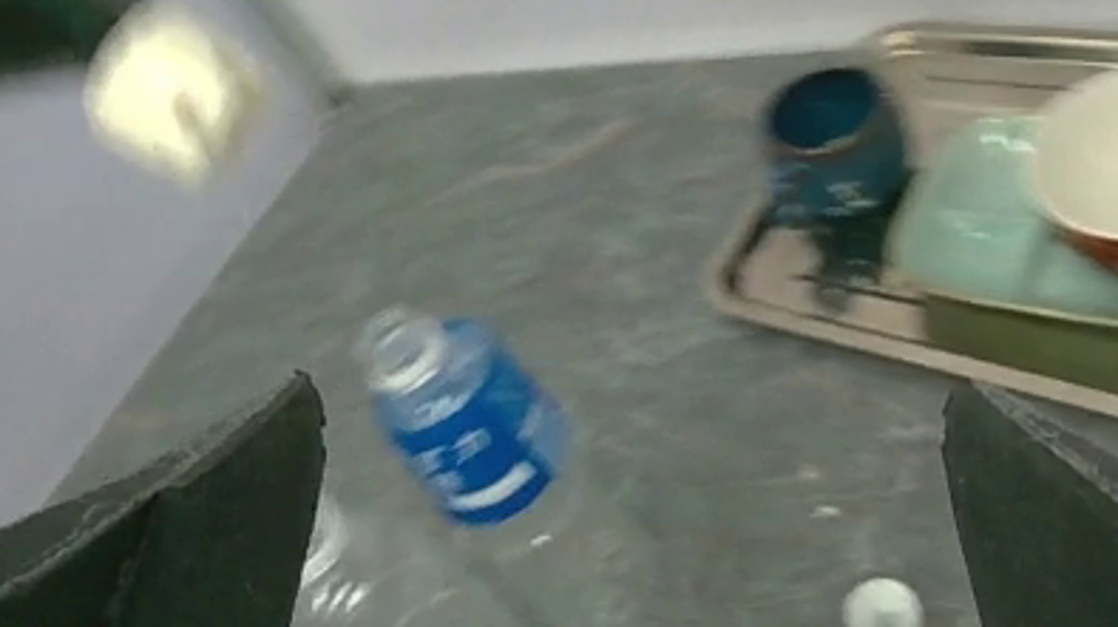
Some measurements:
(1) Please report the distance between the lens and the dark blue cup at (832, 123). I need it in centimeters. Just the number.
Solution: 66.9
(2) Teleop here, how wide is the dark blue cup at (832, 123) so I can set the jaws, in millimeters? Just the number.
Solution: 79
